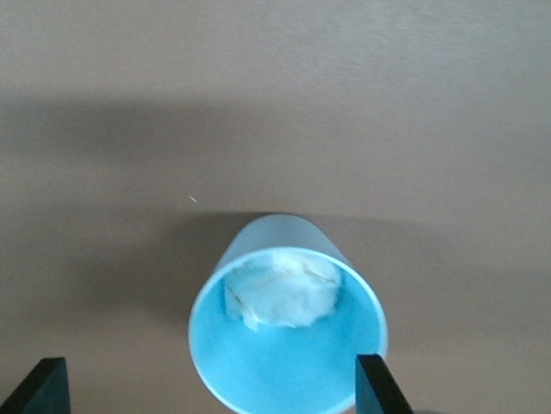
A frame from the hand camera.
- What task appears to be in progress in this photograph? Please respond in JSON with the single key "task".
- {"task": "The gripper appears to be approaching the cup, possibly to grasp it or to deal with what is inside it."}
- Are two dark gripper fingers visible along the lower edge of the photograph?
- Yes, two dark gripper fingers are visible along the lower edge.
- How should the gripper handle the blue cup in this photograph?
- It should hold the cup with gentle, even pressure and avoid tipping it so that its contents do not fall out.
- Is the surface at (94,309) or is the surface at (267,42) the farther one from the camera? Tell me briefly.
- Farther: the surface at (94,309)
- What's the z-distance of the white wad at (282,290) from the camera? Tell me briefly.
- It's 24.6 cm away.
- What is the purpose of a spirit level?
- A spirit level is used to check whether a surface is perfectly horizontal or vertical.
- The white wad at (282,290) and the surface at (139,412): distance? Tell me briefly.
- The distance is about 12.6 cm.
